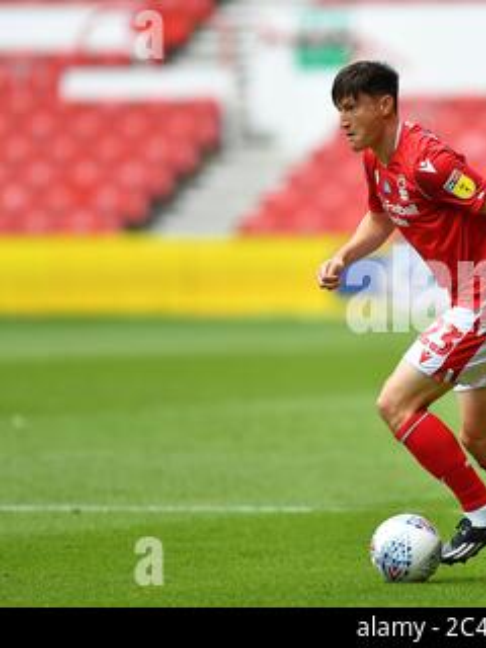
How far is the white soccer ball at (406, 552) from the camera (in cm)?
1571.9
